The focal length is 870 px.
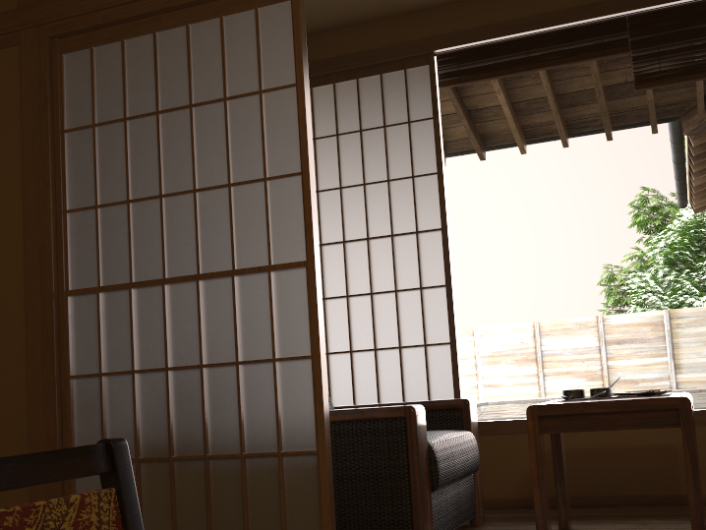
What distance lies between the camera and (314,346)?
272 cm

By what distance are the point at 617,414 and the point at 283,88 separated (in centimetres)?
155

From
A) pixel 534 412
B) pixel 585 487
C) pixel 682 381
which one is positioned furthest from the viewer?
pixel 682 381

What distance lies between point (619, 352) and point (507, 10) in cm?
631

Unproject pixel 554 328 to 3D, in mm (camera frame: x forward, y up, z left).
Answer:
(10087, -746, -2345)

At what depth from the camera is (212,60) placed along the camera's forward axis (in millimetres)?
6711

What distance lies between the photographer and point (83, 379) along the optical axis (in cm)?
661

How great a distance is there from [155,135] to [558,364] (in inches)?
216

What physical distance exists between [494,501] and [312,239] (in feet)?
6.46

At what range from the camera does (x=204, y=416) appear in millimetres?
2841

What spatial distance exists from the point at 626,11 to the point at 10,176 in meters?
2.83

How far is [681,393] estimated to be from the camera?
10.2 ft

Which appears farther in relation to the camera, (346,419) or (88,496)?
(346,419)

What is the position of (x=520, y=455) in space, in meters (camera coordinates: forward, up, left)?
(4.08, -0.90, -0.79)

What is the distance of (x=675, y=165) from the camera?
23.1 feet

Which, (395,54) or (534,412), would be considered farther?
(395,54)

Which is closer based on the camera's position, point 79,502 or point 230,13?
point 79,502

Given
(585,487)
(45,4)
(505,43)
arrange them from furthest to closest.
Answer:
(505,43), (585,487), (45,4)

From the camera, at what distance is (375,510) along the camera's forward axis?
9.61 feet

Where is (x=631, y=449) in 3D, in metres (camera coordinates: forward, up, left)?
(3.90, -0.84, -1.26)

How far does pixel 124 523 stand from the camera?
3.78ft

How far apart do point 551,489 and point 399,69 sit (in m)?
2.23

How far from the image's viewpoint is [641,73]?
415cm
